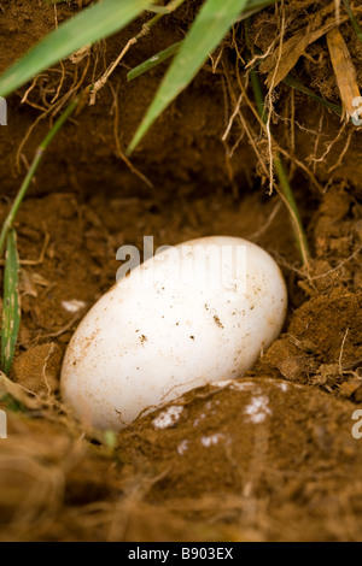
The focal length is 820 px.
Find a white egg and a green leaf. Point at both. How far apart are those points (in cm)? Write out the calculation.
White egg: at (173, 330), depth ~ 24.9 cm
Green leaf: at (153, 62), depth ~ 25.4 cm
Gap across the image ~ 8.3 cm
Depth gap = 25.4 - 24.9 = 0.5 cm
Total distance = sqrt(gap across the image**2 + depth gap**2) = sqrt(8.3**2 + 0.5**2) = 8.3 cm
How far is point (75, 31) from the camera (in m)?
0.219
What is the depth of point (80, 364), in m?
0.256
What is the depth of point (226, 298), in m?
0.256
